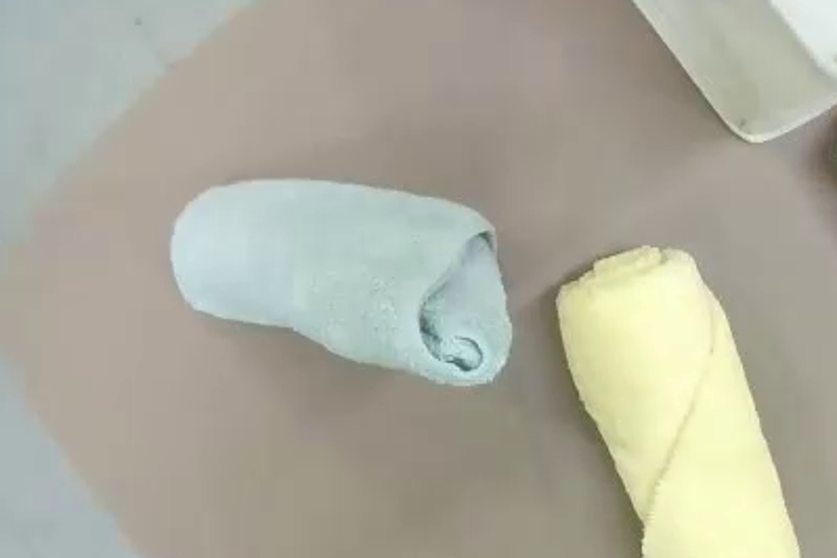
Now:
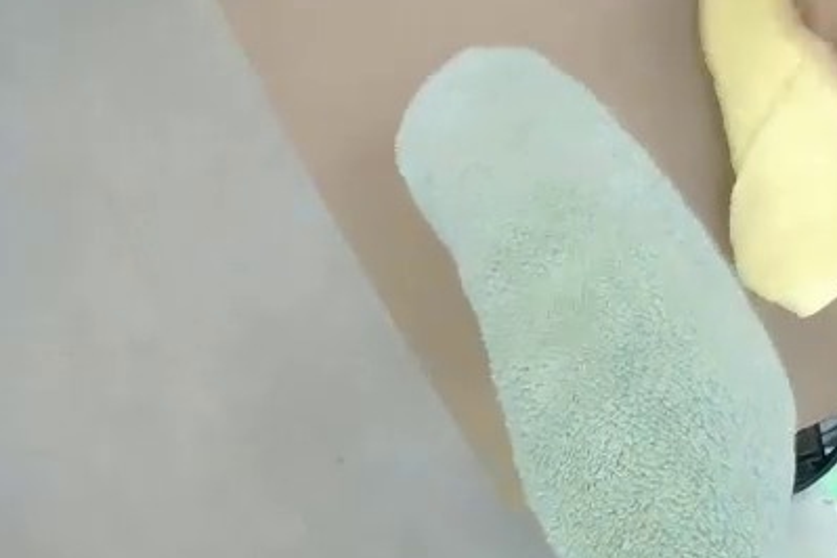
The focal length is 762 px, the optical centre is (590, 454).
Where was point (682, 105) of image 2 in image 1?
[564, 444]
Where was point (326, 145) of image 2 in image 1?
[179, 551]
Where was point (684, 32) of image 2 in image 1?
[550, 358]
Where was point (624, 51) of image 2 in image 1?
[484, 395]
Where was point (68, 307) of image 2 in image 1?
out of view
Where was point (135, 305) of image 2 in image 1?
out of view
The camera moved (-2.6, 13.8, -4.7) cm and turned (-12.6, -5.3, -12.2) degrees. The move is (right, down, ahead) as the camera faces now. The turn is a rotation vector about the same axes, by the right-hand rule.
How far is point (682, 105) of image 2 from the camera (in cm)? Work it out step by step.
In image 1: (564, 444)
Lens distortion: too large to triangulate
Estimated depth ≈ 48.5 cm
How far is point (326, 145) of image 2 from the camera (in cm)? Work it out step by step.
In image 1: (179, 551)
Lens distortion: too large to triangulate
Estimated depth ≈ 50.7 cm
